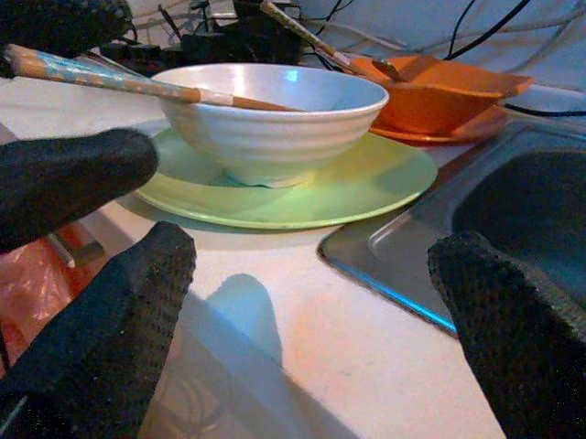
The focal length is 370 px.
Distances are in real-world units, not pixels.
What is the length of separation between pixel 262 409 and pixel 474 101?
303 millimetres

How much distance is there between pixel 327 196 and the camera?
242 millimetres

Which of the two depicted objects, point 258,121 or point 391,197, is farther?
point 391,197

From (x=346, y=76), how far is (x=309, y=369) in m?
0.229

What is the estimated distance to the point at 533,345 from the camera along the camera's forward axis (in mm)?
64

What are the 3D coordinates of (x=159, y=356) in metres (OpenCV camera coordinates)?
(-0.027, 0.029, 0.075)

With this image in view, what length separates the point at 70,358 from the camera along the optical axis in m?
0.053

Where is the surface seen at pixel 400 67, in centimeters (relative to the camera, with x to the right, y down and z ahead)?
(13.6, -18.8, 46.2)

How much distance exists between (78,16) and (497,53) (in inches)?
20.87

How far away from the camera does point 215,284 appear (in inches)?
7.11

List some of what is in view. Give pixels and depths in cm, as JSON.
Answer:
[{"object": "bowl", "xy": [276, 119], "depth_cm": 18.6}]

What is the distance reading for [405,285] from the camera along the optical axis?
18.3cm

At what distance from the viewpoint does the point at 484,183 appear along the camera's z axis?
320 millimetres

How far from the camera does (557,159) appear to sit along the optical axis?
0.392m

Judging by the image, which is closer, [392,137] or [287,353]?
[287,353]

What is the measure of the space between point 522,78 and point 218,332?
0.393m

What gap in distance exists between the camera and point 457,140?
36.4 cm

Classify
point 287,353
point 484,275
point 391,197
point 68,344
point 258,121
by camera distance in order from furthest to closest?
point 391,197, point 258,121, point 287,353, point 484,275, point 68,344
